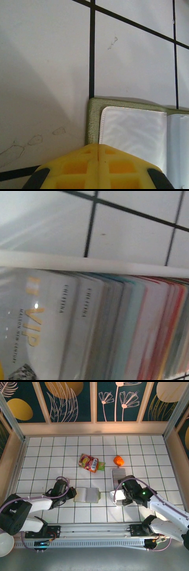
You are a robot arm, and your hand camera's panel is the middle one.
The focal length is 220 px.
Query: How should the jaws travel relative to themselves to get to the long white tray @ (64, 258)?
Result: Left 0.023 metres; up 0.033 metres; forward 0.048 metres.
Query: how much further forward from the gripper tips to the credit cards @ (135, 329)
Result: 0.050 metres.
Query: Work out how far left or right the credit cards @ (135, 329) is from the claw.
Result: Right 0.020 metres.
